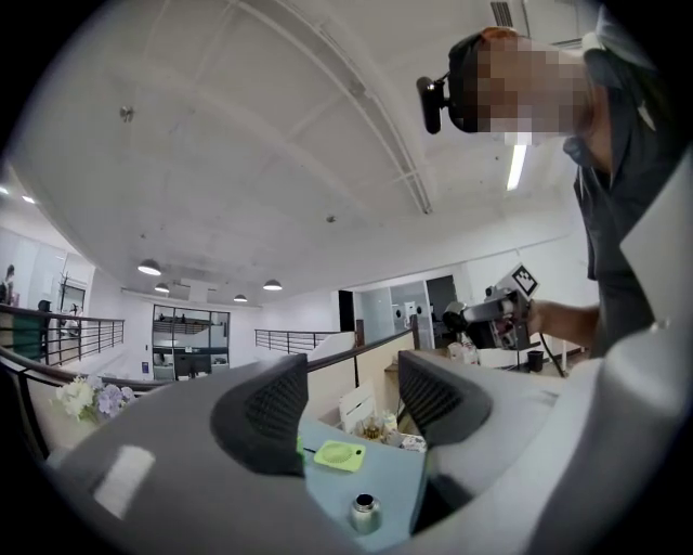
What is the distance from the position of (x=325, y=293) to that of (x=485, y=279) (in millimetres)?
4455

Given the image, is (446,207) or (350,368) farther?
(446,207)

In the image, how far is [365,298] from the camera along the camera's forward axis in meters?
5.897

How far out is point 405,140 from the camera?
175.9 centimetres

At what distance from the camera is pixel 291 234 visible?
4.390 m

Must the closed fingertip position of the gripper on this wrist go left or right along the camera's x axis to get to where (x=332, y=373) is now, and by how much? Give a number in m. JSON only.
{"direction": "left", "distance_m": 0.089}

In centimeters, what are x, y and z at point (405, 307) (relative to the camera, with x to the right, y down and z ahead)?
(197.1, 101.9, 501.4)

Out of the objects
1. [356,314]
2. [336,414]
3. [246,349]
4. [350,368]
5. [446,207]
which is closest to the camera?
[336,414]

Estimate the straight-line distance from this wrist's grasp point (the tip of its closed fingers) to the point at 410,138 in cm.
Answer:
267.6

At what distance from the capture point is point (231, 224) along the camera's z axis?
3.622 meters

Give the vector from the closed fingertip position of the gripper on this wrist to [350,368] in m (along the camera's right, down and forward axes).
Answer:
(0.039, 0.681, 1.082)

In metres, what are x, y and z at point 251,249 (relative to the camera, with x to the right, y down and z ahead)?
(-3.012, -0.845, 4.843)

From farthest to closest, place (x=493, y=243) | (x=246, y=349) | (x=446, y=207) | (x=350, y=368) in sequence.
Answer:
(x=246, y=349)
(x=446, y=207)
(x=493, y=243)
(x=350, y=368)

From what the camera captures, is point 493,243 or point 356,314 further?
point 356,314

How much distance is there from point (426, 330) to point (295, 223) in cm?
479.0

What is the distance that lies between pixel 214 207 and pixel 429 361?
4.442m

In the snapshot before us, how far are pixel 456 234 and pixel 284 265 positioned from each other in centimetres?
547.9

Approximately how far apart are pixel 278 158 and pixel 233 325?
24.149 ft

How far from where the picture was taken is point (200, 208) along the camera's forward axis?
9.394ft

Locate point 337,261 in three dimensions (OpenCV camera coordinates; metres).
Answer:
(-0.211, -0.414, 4.755)

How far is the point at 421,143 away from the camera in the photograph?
187.0 cm

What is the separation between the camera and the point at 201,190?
2440 mm

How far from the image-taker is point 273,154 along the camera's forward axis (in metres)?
2.146

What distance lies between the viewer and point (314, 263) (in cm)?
529.1

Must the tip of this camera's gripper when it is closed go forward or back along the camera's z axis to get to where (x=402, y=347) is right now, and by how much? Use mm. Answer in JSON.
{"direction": "forward", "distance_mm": 1975}

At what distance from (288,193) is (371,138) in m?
1.910

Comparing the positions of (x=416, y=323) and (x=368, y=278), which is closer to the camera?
(x=416, y=323)
